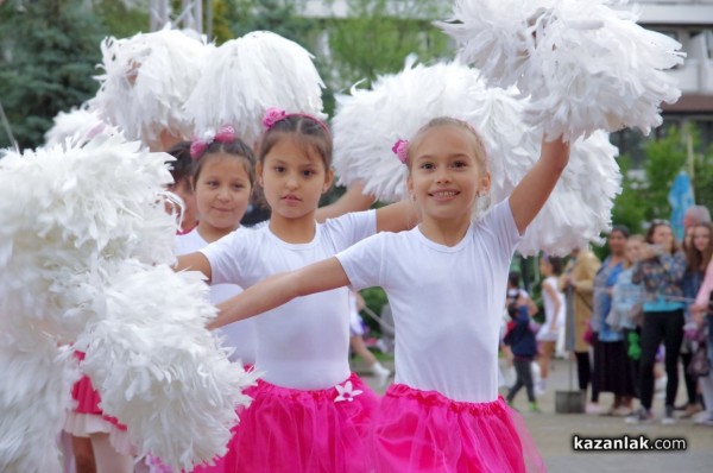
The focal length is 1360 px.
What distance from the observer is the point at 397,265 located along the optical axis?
390 centimetres

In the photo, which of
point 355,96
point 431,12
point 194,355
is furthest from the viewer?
point 431,12

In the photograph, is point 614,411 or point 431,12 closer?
point 614,411

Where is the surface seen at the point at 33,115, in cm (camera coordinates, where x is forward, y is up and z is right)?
(2003, 178, -476)

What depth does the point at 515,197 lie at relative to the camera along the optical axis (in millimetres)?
3922

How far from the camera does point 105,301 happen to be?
3471 millimetres

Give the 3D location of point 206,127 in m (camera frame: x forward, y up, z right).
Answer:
(5.48, 0.44, -0.61)

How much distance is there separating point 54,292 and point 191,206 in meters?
1.85

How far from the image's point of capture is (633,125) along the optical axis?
3.54 m

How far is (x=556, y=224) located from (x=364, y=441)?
3.31 ft

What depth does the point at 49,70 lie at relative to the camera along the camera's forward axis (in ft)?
66.9

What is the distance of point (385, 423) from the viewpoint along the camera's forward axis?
382 centimetres

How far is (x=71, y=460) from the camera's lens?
223 inches

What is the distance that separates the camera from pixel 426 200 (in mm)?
3896

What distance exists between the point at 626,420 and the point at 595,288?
151 centimetres

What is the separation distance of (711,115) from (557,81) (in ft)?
138

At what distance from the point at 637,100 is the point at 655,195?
3021 cm

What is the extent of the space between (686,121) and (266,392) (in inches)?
1593

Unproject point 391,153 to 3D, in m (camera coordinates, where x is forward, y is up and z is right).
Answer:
(4.86, 0.30, 0.13)

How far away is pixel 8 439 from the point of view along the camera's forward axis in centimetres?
374

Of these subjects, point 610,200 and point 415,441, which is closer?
point 415,441

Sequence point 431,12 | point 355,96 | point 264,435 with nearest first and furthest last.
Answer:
1. point 264,435
2. point 355,96
3. point 431,12
